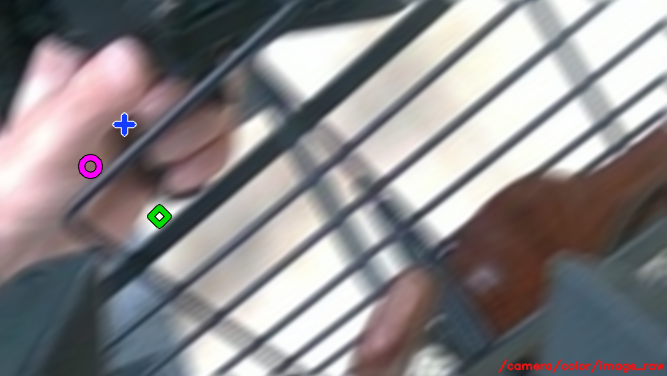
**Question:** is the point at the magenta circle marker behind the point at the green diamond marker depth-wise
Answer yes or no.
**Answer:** no

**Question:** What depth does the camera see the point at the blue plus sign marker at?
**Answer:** 10.5 inches

